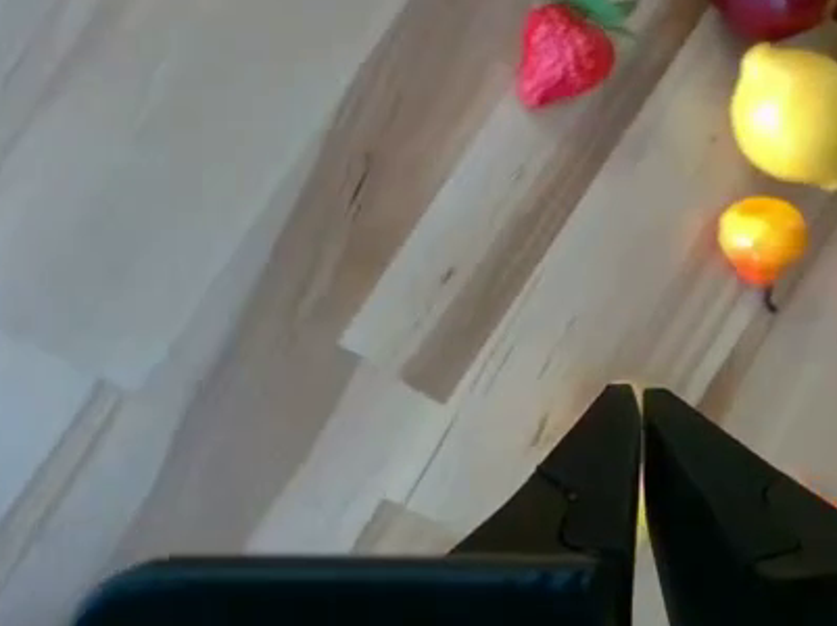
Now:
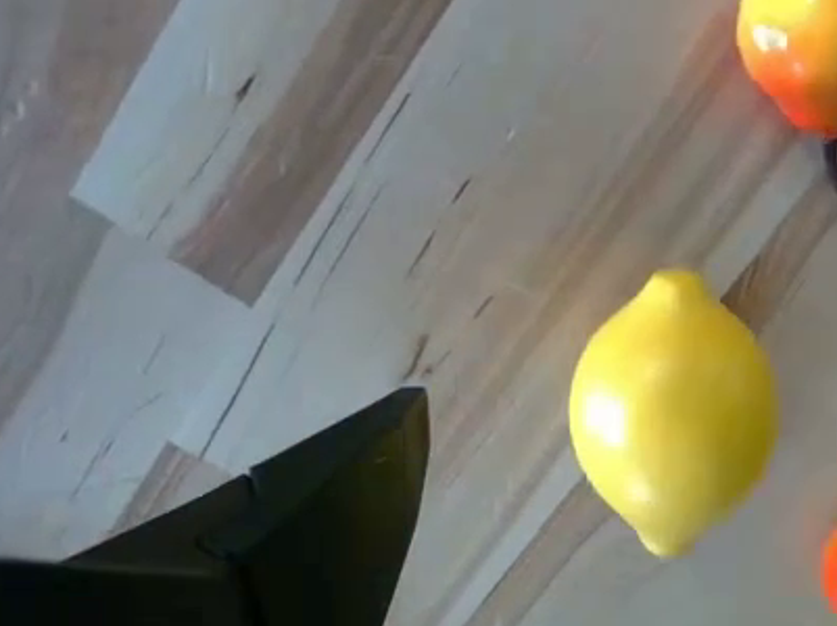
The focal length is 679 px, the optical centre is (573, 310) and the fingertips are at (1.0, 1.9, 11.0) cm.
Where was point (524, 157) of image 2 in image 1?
[604, 305]
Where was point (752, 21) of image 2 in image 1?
[729, 233]
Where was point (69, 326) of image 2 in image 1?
[329, 427]
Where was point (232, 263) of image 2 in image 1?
[433, 380]
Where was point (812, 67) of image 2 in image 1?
[762, 257]
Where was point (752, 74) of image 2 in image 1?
[729, 257]
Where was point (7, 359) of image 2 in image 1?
[285, 454]
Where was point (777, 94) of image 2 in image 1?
[739, 266]
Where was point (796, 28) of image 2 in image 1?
[754, 239]
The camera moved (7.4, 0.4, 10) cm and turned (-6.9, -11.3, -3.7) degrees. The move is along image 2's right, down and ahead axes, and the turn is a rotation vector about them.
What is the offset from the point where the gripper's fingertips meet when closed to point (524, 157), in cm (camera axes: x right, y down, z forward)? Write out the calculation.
Same point in image 1: (604, 305)
Lens distortion: small
Corrected for the turn = (604, 305) rotated by (6.9, 11.3, 3.7) degrees = (745, 228)
Parallax in x = 745 - 524 = 221 px
Pixels from centre = 745 - 573 = 172 px
Depth = (focal length × move right - pixels from centre × move ahead) / parallax = (679 × 7.4 - 172 × 10) / 221 = (5024.6 - 1720) / 221 = 3304.6 / 221 = 15.0 cm
Right of the camera = (x - centre x) × depth / focal length = (524 - 573) × 15.0 / 679 = -1.1 cm
Down from the camera = (y - centre y) × depth / focal length = (157 - 310) × 15.0 / 679 = -3.4 cm
Offset = (right, down, depth) - fingertips = (-1.1, -3.4, 15.0) - (1.0, 1.9, 11.0) = (-2.1, -5.3, 4.0) cm
If I closed now, would that point be between the fingertips? no
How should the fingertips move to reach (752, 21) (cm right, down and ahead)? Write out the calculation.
Same point in image 1: (729, 233)
Lens distortion: small
Corrected for the turn = (729, 233) rotated by (6.9, 11.3, 3.7) degrees = (892, 156)
Parallax in x = 892 - 752 = 140 px
Pixels from centre = 892 - 573 = 319 px
Depth = (focal length × move right - pixels from centre × move ahead) / parallax = (679 × 7.4 - 319 × 10) / 140 = (5024.6 - 3190) / 140 = 1834.6 / 140 = 13.1 cm
Right of the camera = (x - centre x) × depth / focal length = (752 - 573) × 13.1 / 679 = 3.5 cm
Down from the camera = (y - centre y) × depth / focal length = (21 - 310) × 13.1 / 679 = -5.6 cm
Offset = (right, down, depth) - fingertips = (3.5, -5.6, 13.1) - (1.0, 1.9, 11.0) = (2.5, -7.5, 2.1) cm
If I closed now, would that point be between the fingertips? no
